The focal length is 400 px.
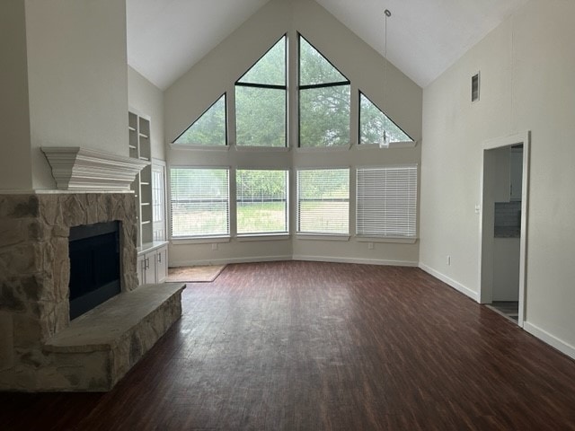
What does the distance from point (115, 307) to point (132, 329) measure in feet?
2.02

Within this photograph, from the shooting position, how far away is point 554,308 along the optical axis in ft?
12.1

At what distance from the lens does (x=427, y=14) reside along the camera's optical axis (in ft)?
17.8

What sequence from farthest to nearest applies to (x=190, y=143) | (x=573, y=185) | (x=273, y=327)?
(x=190, y=143) > (x=273, y=327) > (x=573, y=185)

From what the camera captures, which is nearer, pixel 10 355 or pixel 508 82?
pixel 10 355

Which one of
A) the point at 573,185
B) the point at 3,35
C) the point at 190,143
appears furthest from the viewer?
the point at 190,143

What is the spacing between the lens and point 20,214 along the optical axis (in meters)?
2.84

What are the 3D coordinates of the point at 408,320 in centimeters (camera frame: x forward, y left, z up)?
(452, -135, -117)

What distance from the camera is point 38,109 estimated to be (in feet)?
9.75

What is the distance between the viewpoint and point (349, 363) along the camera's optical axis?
3.38 meters

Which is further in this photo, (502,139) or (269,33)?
(269,33)

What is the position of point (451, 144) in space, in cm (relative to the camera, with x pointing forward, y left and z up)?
(612, -249, 108)

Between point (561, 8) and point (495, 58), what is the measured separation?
1226mm

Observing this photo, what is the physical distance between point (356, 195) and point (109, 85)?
5.04 meters

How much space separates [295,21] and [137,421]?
754cm

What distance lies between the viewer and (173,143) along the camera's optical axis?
7.62 m

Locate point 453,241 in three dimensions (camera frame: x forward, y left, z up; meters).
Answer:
(6.05, -2.49, -0.40)

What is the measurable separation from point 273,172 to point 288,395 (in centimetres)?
578

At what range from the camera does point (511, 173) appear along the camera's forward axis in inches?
213

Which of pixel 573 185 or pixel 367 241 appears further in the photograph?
pixel 367 241

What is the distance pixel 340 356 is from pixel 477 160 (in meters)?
3.29

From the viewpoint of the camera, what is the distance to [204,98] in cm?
771

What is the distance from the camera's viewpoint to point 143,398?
284cm
